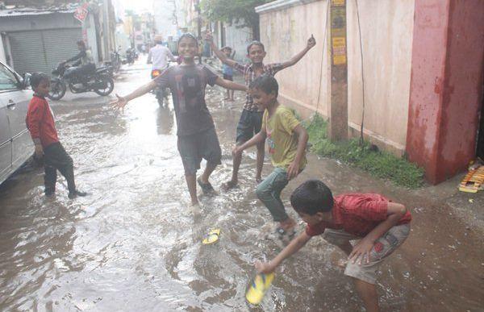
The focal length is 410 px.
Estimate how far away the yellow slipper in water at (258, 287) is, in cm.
274.8
